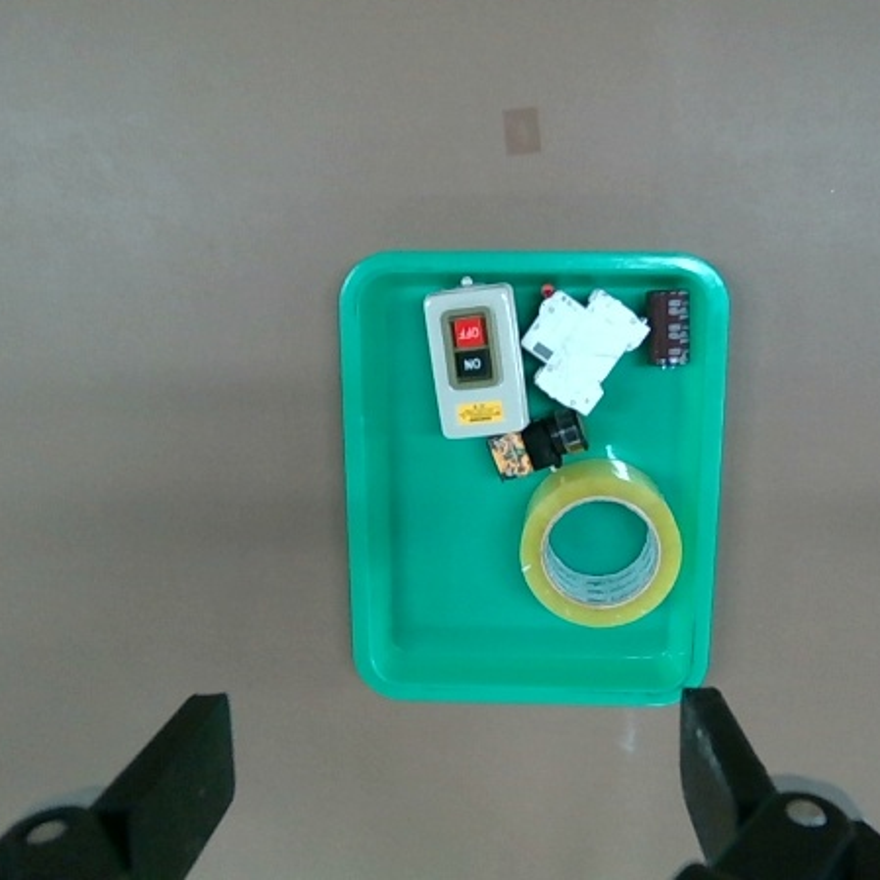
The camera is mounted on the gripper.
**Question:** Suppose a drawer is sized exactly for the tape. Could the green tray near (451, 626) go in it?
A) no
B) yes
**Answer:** A

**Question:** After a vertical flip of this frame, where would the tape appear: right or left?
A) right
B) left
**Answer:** A

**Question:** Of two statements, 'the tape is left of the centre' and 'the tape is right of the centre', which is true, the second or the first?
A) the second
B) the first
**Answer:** A

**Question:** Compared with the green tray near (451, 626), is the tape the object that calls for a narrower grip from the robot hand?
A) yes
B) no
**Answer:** A

